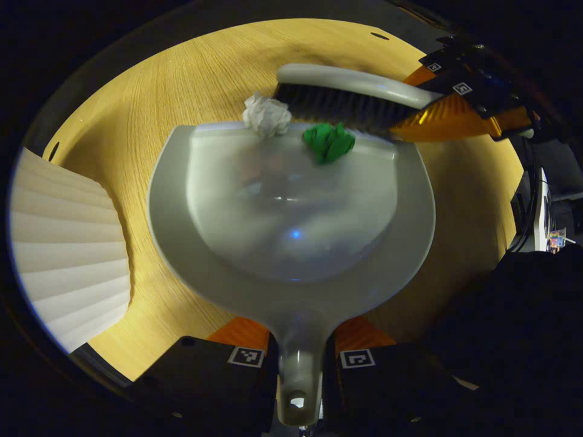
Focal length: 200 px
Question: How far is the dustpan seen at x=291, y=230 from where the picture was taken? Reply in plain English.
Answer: In this image, the depth of the dustpan seen at x=291, y=230 is roughly 0.137 m.

